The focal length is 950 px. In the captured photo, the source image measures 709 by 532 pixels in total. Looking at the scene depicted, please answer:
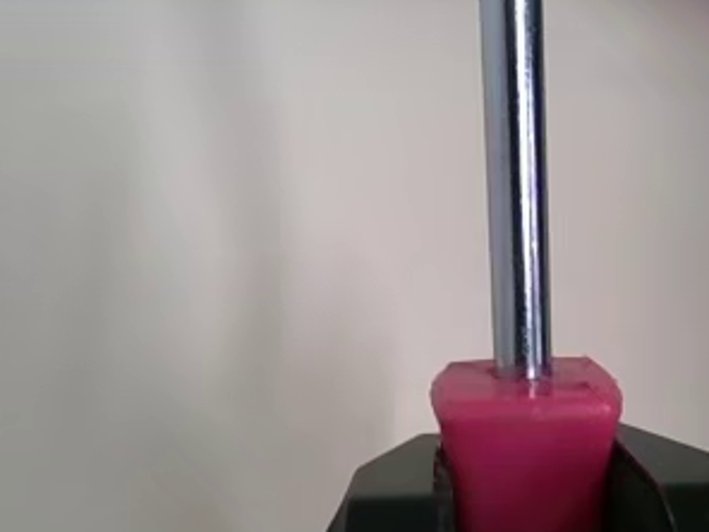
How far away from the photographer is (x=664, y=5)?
0.512ft

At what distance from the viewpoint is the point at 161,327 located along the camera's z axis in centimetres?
17.0

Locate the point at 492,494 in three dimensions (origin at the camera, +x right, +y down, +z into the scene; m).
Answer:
(0.013, 0.021, 0.085)

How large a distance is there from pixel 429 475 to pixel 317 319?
8.4 centimetres

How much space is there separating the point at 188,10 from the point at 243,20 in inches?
0.43

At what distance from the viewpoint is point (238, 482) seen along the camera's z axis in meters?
0.160

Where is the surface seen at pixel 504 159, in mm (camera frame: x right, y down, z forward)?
(15, -10, 91)

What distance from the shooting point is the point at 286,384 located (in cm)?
16.2

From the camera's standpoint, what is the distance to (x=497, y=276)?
0.094m

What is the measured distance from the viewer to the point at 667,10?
0.156 meters

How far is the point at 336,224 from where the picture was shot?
16.6 centimetres

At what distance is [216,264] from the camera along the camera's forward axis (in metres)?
0.170

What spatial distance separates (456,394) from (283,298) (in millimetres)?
80

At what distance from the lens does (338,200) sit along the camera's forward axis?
166 mm

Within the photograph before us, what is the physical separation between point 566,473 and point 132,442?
0.102 m

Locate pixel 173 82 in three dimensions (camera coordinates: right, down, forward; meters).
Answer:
(-0.032, -0.033, 0.178)

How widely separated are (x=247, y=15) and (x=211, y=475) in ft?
0.269

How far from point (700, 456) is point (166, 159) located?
0.397ft
